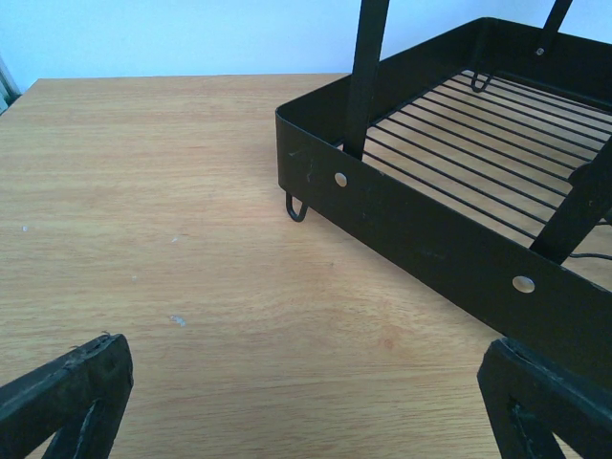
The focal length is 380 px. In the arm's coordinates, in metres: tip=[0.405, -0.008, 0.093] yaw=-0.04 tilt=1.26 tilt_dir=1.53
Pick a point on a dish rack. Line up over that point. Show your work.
Dish rack: pixel (457, 153)
Where the gripper would land: (301, 458)
Offset right in the picture: about 0.124 m
Offset up in the picture: about 0.224 m
Picture right, in the arm's axes = (cos(yaw), sin(yaw)) = (cos(-0.04), sin(-0.04)) = (0.999, -0.040)
Picture up, in the arm's axes = (-sin(yaw), cos(yaw)) = (0.040, 0.999)
Move = offset right * picture right + offset up * picture up = 0.124 * (0.999, -0.040) + 0.224 * (0.040, 0.999) = (0.133, 0.219) m
Target = tip + move = (0.405, -0.008) + (0.133, 0.219) = (0.538, 0.211) m
Length of the move = sqrt(0.133^2 + 0.219^2) = 0.256 m
Lined up before the move (within 0.02 m)? 0.256 >= 0.02, so no
